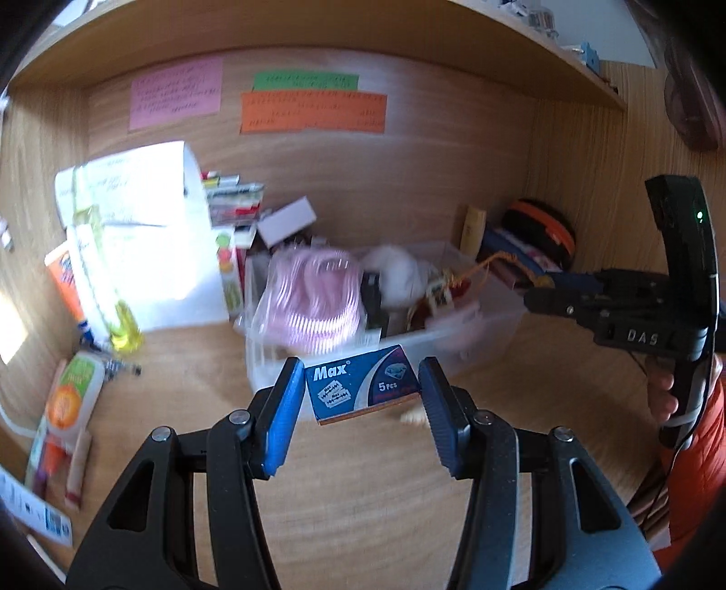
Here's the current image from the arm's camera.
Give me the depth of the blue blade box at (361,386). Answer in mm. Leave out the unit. 114
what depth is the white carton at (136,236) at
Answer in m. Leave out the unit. 0.224
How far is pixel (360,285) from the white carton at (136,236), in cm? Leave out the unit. 24.9
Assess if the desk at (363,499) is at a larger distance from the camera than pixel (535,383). Nope
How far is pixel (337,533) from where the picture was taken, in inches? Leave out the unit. 5.3
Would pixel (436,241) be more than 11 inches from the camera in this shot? Yep
